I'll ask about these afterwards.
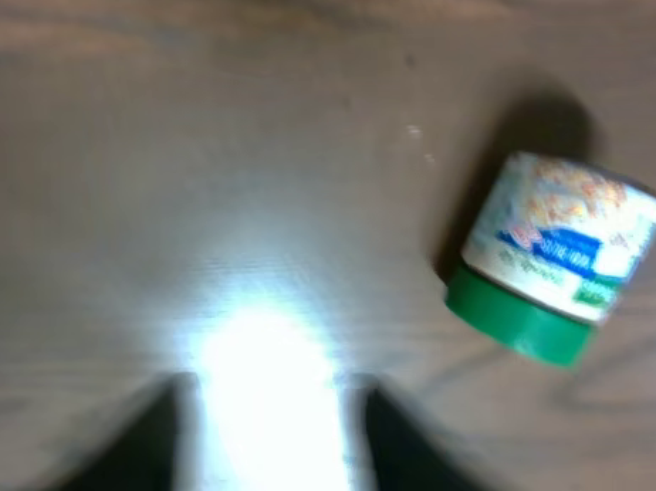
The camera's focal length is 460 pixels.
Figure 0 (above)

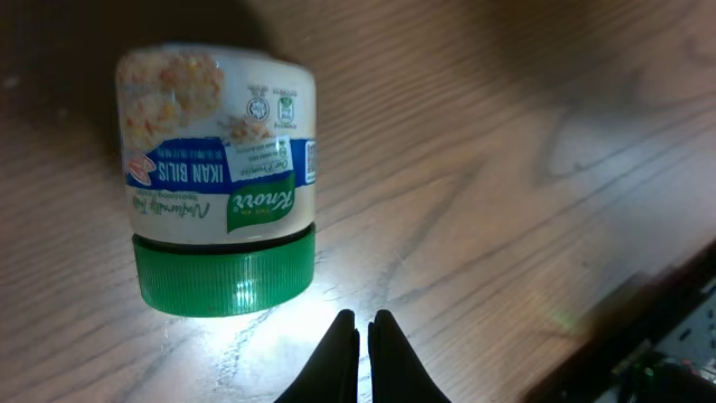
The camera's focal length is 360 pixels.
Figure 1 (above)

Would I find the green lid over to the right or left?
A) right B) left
B) left
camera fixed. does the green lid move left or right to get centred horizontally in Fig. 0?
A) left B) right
A) left
